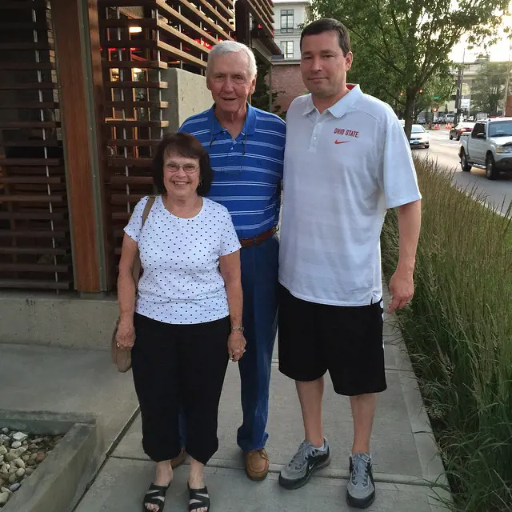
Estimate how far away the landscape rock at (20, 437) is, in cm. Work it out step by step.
Opposite edges: (12, 436), (27, 436)
Actual size ≈ 7.9 cm
Size in pixels = 27 - 12 = 15 px
Focal length ≈ 540 px
Depth = focal length · actual size / size in pixels = 540 · 7.9 / 15 = 284.4 cm
